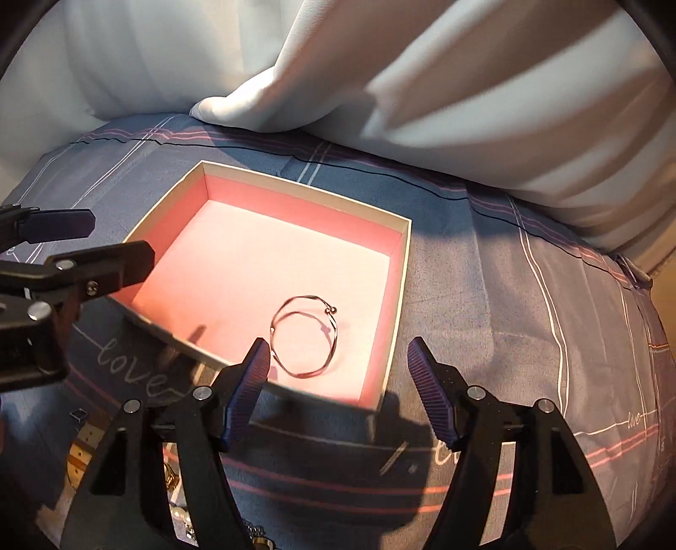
the spot at pixel (518, 204) depth estimate (cm): 33.4
the open box located at (403, 270) range from camera (cm): 17.0
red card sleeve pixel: Not found.
the spot at pixel (505, 113) depth from viewpoint (cm): 17.8
